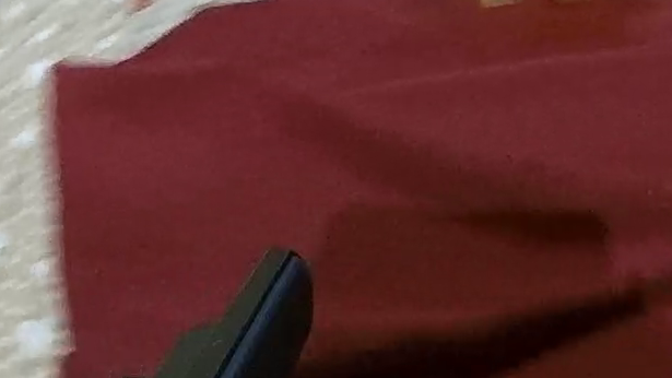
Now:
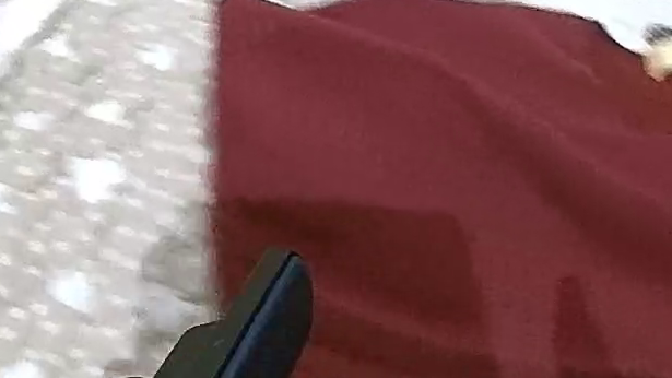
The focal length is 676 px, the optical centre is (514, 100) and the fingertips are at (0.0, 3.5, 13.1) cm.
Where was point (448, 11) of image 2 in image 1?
[264, 12]
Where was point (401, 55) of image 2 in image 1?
[210, 71]
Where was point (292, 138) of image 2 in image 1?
[124, 174]
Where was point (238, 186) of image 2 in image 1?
[81, 228]
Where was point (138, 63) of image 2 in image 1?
[10, 147]
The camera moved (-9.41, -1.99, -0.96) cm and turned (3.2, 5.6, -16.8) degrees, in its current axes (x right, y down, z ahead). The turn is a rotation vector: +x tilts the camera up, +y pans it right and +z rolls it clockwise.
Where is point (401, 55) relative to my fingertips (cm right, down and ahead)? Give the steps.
Match in image 1: (210, 71)
Lens distortion: too large to triangulate
Depth by eye ~ 23.1 cm
Right of the camera = (x - centre x) * depth / focal length = (401 - 514) * 23.1 / 676 = -3.9 cm
Down from the camera = (y - centre y) * depth / focal length = (55 - 100) * 23.1 / 676 = -1.5 cm
From the fingertips = (right, down, depth) - fingertips = (-3.9, -1.5, 23.1) - (0.0, 3.5, 13.1) = (-3.9, -5.0, 10.0) cm
Between the fingers? no
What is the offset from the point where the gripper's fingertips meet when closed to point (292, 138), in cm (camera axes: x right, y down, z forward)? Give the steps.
Match in image 1: (124, 174)
Lens distortion: too large to triangulate
Depth by eye ~ 19.5 cm
Right of the camera ~ -6.7 cm
Down from the camera ~ 1.1 cm
From the fingertips = (right, down, depth) - fingertips = (-6.7, 1.1, 19.5) - (0.0, 3.5, 13.1) = (-6.7, -2.4, 6.4) cm
Between the fingers? no
